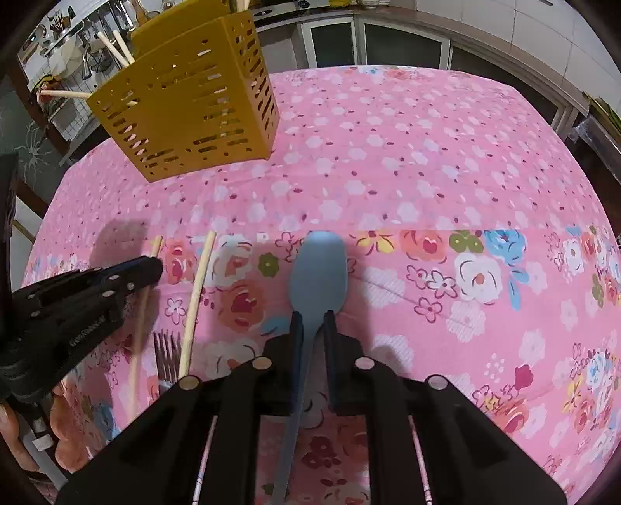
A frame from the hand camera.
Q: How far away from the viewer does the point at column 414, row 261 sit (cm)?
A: Approximately 13.4 centimeters.
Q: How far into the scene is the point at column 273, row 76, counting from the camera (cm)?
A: The depth is 27.7 centimeters.
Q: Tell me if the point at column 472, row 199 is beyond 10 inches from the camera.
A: no
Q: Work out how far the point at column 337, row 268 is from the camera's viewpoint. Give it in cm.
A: Somewhere near 13.6 centimeters.
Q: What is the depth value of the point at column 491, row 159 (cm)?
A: Its depth is about 16.4 centimeters.
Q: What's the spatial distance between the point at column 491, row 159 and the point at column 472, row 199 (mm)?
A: approx 68 millimeters
